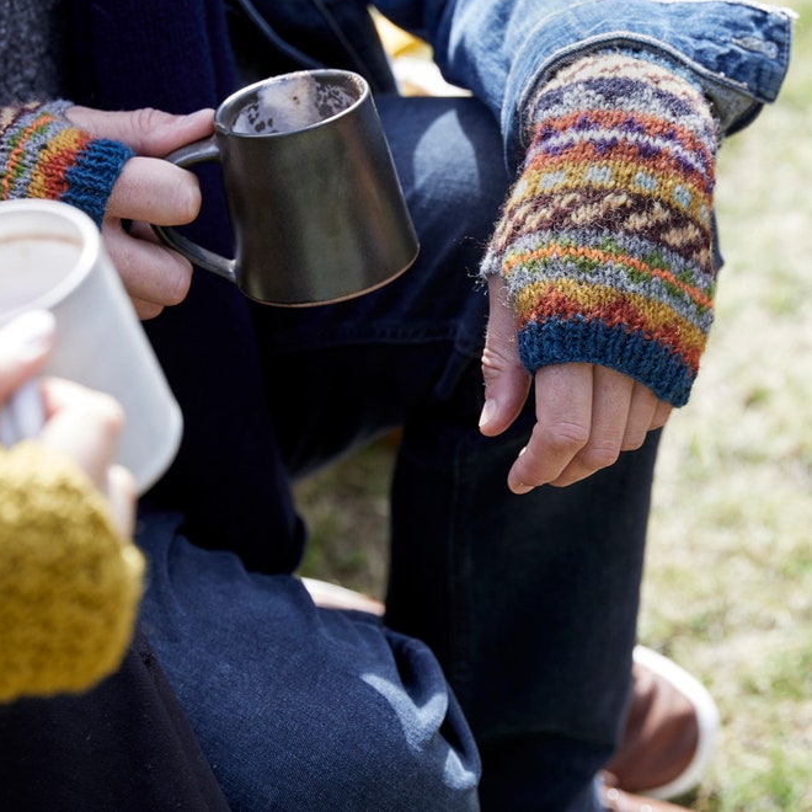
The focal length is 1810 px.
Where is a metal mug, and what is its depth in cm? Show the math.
Pixel: (303, 192)
Edges: (278, 76), (327, 300)
Span in pixels = √((327 - 278)² + (300 - 76)²) = 229 px
Actual span ≈ 10.2 cm
Distance = focal length · actual span / span in pixels = 1810 · 10.2 / 229 = 80.6 cm
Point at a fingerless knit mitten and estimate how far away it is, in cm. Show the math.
Pixel: (613, 223)
Edges: (613, 368), (618, 53)
Span in pixels = √((618 - 613)² + (368 - 53)²) = 315 px
Actual span ≈ 13.7 cm
Distance = focal length · actual span / span in pixels = 1810 · 13.7 / 315 = 78.7 cm
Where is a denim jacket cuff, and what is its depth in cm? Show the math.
Pixel: (669, 31)
Edges: (512, 65), (790, 41)
Span in pixels = √((790 - 512)² + (65 - 41)²) = 279 px
Actual span ≈ 13.3 cm
Distance = focal length · actual span / span in pixels = 1810 · 13.3 / 279 = 86.3 cm
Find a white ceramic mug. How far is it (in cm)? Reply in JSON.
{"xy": [35, 278], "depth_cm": 68.5}
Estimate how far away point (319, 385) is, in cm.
102.7
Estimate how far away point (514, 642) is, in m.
1.014
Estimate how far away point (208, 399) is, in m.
0.972
